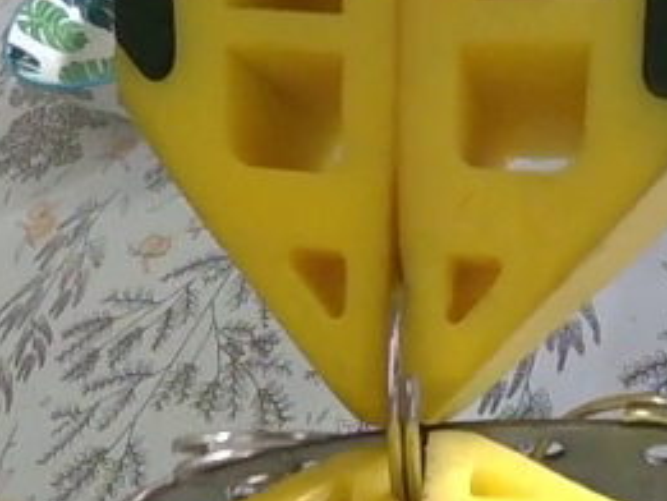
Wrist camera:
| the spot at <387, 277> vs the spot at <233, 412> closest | the spot at <387, 277> |
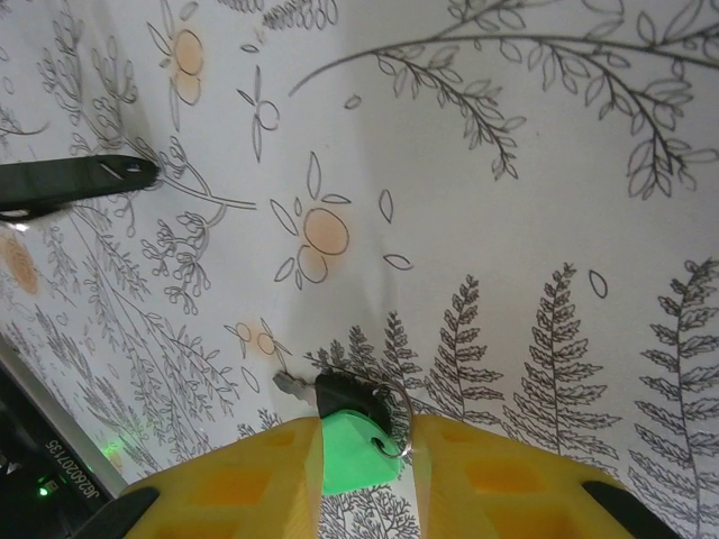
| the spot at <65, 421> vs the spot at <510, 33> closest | the spot at <510, 33> |
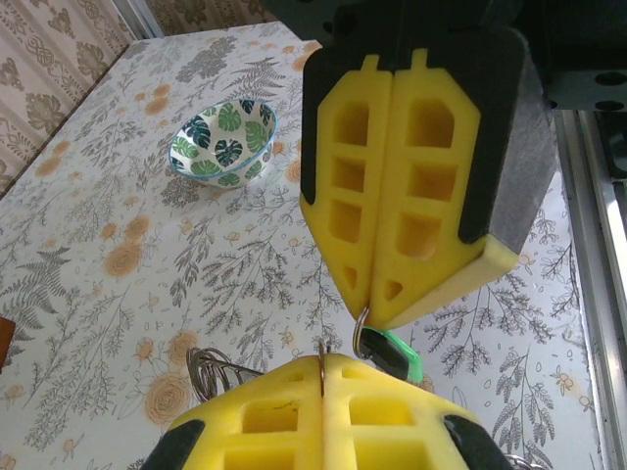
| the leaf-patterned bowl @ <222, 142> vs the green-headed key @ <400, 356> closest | the green-headed key |
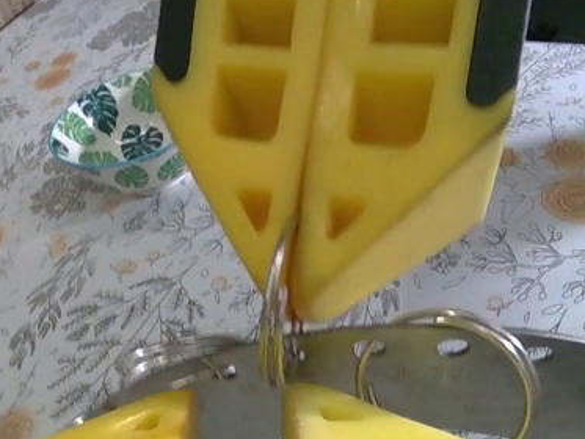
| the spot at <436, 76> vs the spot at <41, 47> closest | the spot at <436, 76> |
